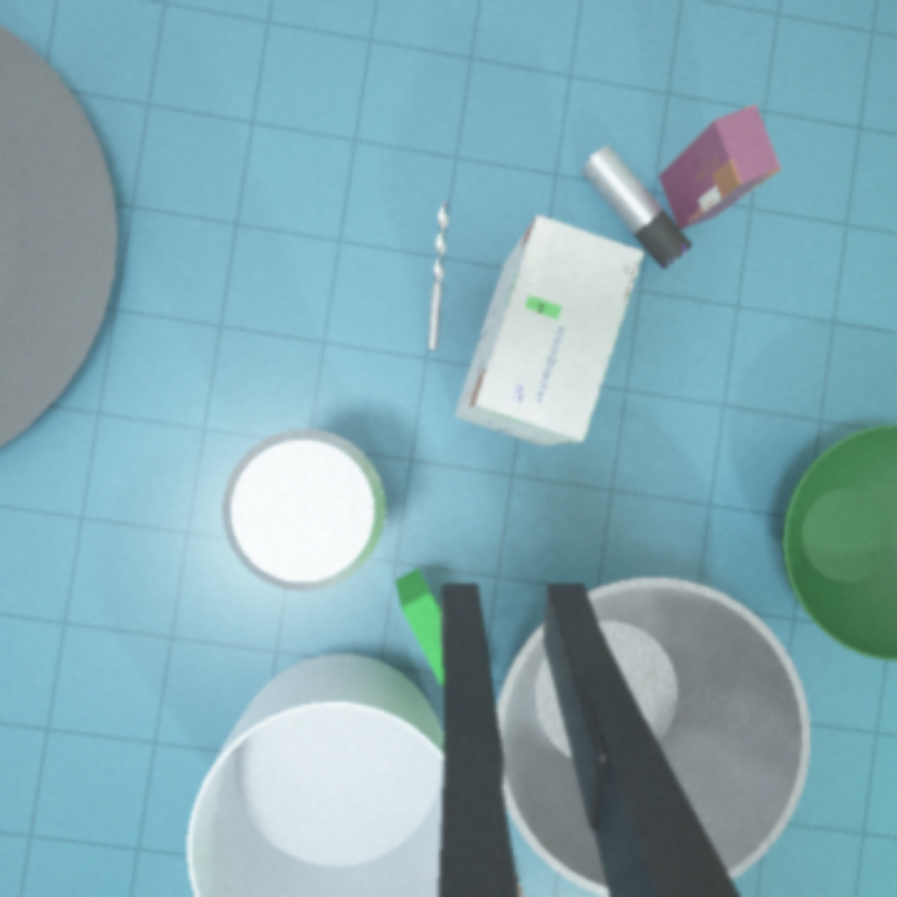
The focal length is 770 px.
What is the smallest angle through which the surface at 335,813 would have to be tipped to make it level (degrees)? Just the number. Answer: 0
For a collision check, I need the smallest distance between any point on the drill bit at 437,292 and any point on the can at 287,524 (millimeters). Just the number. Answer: 61
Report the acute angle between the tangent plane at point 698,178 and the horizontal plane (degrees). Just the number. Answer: 90
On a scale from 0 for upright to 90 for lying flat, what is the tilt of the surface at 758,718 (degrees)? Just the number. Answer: 22
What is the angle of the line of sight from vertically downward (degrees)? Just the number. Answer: 6
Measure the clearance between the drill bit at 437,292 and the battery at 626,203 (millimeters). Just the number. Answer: 67
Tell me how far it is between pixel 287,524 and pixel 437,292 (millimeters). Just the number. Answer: 176
